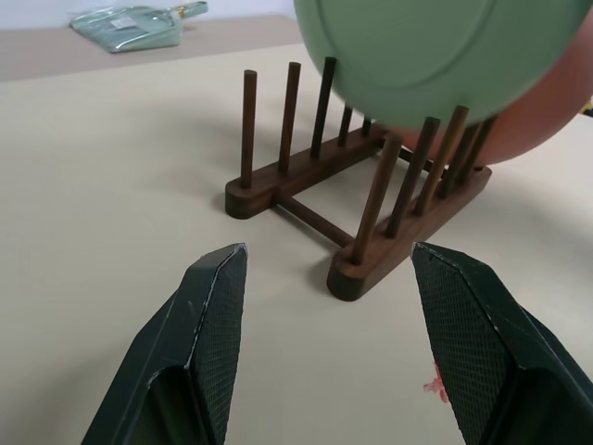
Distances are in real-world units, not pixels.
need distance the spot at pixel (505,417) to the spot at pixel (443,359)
0.021 metres.
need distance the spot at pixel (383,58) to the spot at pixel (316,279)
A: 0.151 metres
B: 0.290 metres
A: 0.151 metres
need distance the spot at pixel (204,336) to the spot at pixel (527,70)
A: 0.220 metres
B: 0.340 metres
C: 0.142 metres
A: 0.220 metres
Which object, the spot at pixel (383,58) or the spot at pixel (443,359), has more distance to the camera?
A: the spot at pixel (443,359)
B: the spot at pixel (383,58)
B: the spot at pixel (383,58)
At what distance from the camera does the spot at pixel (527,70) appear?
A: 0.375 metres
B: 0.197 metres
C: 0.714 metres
B: 0.197 metres
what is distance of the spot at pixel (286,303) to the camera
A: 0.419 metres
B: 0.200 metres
B: 0.200 metres
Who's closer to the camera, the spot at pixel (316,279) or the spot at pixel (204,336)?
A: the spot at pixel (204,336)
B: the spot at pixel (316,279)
A: the spot at pixel (204,336)
